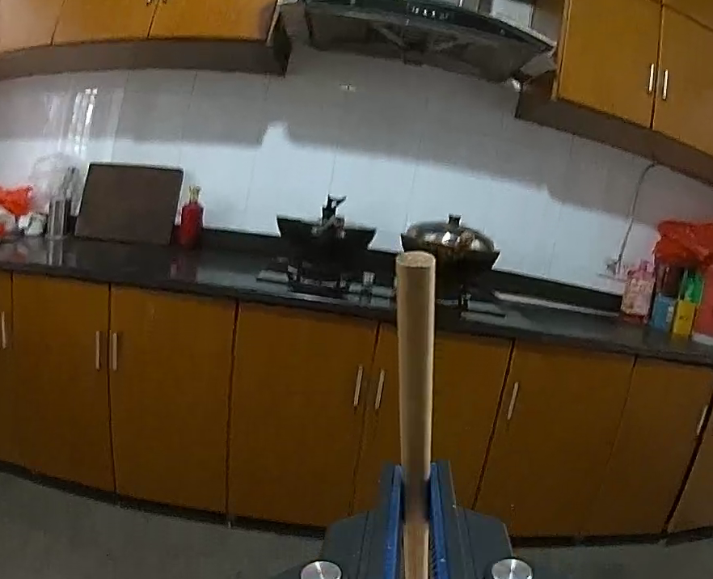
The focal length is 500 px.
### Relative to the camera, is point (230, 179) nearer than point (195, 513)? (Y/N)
N

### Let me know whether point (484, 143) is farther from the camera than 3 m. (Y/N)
N

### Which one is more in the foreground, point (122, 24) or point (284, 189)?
point (122, 24)

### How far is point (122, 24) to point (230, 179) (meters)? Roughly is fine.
0.7

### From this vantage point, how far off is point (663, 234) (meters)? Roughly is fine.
1.8

